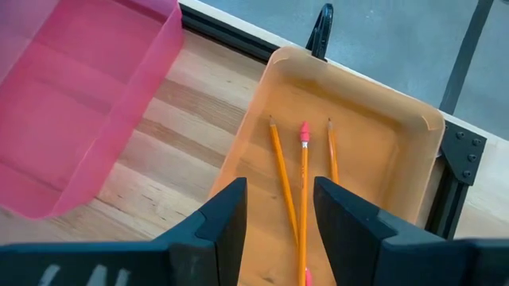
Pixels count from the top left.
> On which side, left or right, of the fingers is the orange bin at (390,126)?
Right.
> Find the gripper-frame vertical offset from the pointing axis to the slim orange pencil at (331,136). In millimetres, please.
45 millimetres down.
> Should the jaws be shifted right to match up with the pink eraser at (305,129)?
Yep.
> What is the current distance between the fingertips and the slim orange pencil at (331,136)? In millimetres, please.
217 millimetres.
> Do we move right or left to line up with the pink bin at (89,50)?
Left.
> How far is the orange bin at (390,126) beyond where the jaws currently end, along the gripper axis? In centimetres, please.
20.7 centimetres.
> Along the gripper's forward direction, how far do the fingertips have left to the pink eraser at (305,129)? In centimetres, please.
19.7 centimetres.
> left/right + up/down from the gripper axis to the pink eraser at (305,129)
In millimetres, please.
42 millimetres right, then 37 millimetres down.
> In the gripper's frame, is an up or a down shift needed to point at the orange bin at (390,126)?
Down.
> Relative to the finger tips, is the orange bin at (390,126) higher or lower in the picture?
Higher.
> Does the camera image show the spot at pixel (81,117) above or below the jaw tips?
Above.
